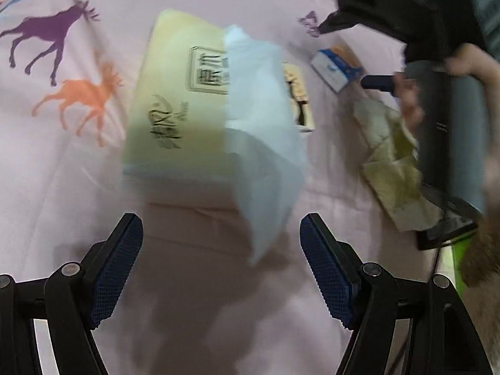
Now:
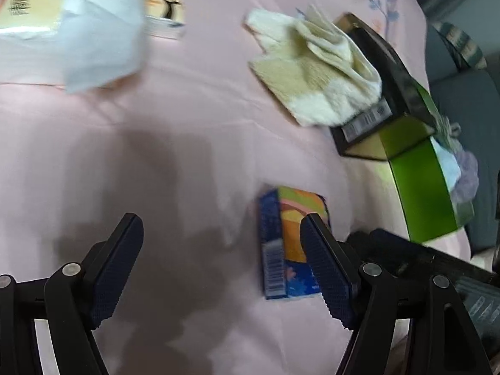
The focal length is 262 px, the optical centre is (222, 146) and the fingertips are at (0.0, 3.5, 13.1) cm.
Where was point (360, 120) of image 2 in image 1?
[443, 225]
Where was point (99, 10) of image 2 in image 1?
[265, 150]
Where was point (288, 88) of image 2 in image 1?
[394, 197]
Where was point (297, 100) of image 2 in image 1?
[400, 208]
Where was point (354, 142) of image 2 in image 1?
[434, 241]
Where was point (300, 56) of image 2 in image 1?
[401, 157]
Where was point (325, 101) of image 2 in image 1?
[421, 210]
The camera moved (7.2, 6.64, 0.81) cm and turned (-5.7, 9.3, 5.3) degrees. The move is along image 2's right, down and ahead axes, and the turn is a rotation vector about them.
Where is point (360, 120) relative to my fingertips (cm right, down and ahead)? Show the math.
Match in image 1: (443, 225)
Lens distortion: too large to triangulate
Depth by eye: about 23.4 cm
Right of the camera: about 13.7 cm
Down from the camera: about -2.6 cm
Offset = (right, down, depth) - fingertips = (13.7, -2.6, 23.4) - (0.0, 3.5, 13.1) = (13.7, -6.1, 10.3) cm
Between the fingers? no
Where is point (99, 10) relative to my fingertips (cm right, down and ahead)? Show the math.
Match in image 1: (265, 150)
Lens distortion: too large to triangulate
Depth by eye: about 11.8 cm
Right of the camera: about -6.7 cm
Down from the camera: about -7.4 cm
Offset = (right, down, depth) - fingertips = (-6.7, -7.4, 11.8) - (0.0, 3.5, 13.1) = (-6.7, -10.9, -1.3) cm
Between the fingers? no
